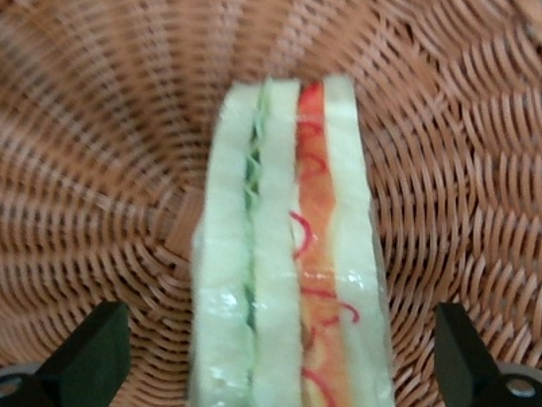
The horizontal offset in the image from the tool tip to the sandwich at (291, 286) is 3 mm to the right.
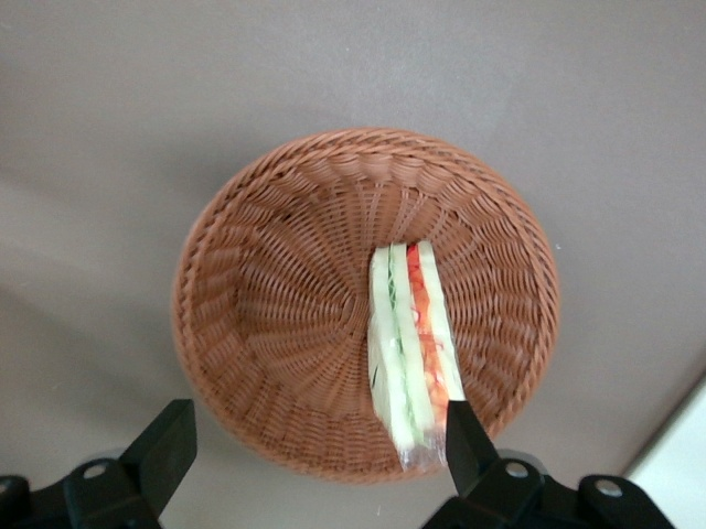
The horizontal offset in the image from the tool tip to the basket at (277, 332) is 55 mm to the left.
